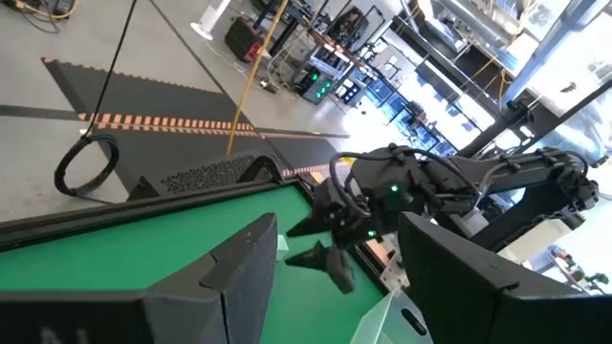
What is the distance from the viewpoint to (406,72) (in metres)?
4.50

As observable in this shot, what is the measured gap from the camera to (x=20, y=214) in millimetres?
1031

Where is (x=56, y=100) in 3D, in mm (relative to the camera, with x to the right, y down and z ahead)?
(-1202, -355, 1462)

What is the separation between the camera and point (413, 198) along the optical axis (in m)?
0.38

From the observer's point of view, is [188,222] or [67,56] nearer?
[188,222]

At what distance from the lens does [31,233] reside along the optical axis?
282 millimetres

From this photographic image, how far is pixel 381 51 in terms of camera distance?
458.0 centimetres

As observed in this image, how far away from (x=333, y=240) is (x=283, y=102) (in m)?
3.54

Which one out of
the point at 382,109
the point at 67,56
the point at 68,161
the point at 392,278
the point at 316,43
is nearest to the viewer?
the point at 392,278

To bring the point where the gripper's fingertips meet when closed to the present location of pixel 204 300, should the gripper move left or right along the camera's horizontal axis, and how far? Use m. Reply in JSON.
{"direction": "left", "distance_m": 0.027}

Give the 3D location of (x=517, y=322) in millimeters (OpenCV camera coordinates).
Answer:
(36, 25, 53)

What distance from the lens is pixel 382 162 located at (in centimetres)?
37.0

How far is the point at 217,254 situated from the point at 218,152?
2.08m

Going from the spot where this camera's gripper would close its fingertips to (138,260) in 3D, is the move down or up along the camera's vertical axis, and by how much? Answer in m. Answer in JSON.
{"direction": "down", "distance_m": 0.077}

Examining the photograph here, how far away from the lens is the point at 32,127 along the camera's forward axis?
4.221 feet

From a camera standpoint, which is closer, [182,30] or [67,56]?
[67,56]

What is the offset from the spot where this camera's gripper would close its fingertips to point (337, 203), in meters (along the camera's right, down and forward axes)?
(0.026, 0.016, 0.280)

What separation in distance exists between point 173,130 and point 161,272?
5.704 feet

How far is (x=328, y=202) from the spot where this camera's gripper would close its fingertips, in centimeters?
28.3

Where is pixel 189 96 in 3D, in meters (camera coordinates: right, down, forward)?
(-0.903, -0.602, 2.346)

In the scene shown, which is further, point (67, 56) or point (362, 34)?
point (362, 34)

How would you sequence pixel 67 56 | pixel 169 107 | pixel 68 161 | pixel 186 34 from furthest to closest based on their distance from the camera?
pixel 186 34
pixel 169 107
pixel 67 56
pixel 68 161

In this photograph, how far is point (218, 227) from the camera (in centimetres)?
46.6

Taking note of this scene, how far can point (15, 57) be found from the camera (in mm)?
1482

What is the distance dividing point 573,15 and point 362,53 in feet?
8.80

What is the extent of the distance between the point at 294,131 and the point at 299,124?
323mm

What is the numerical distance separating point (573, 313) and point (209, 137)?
223.1 centimetres
